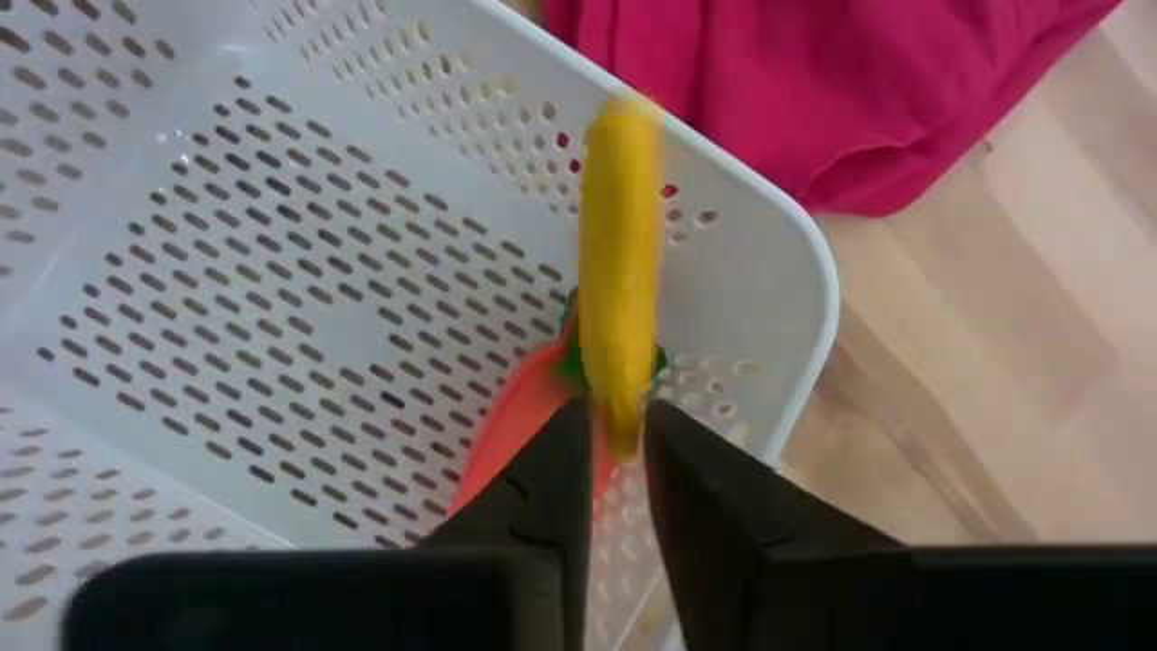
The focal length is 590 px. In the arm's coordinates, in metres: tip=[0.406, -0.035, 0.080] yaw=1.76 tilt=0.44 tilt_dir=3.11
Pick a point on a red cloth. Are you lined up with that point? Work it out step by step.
Red cloth: pixel (850, 91)
Where the gripper would land: (631, 423)
Error right in the picture ~ 0.091 m
Error up in the picture ~ 0.105 m
Picture right, in the arm's axes = (cos(yaw), sin(yaw)) = (cos(1.76), sin(1.76)) = (-0.188, 0.982)
Picture up, in the arm's axes = (-sin(yaw), cos(yaw)) = (-0.982, -0.188)
Move = error right * picture right + error up * picture up = 0.091 * (-0.188, 0.982) + 0.105 * (-0.982, -0.188) = (-0.120, 0.070) m
Target = tip + move = (0.406, -0.035) + (-0.120, 0.070) = (0.286, 0.035) m
Length of the move = sqrt((-0.120)**2 + 0.070**2) = 0.139 m
Lined up (within 0.02 m)? 0.139 >= 0.02, so no
